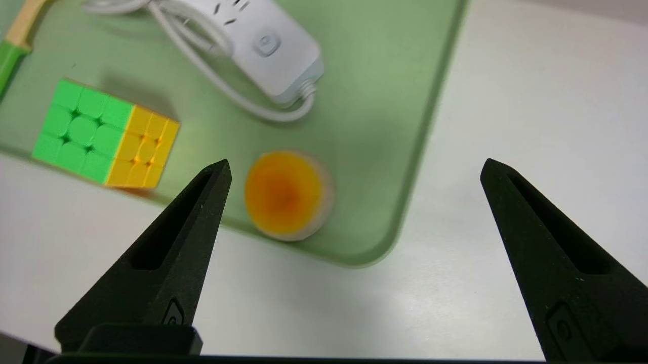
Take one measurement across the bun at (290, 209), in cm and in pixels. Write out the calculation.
Physical size ≈ 6.2 cm
Endpoints: (290, 150), (290, 241)
Size in the image = 241 - 150 = 91 px
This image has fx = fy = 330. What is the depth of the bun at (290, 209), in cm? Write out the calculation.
Depth = focal length · physical size / size in the image = 330 · 6.2 / 91 = 22.5 cm
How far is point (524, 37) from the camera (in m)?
0.244
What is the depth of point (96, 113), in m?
0.203
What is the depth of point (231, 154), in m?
0.258
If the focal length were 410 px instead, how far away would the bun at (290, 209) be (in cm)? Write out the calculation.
Depth = focal length · physical size / size in the image = 410 · 6.2 / 91 = 27.9 cm
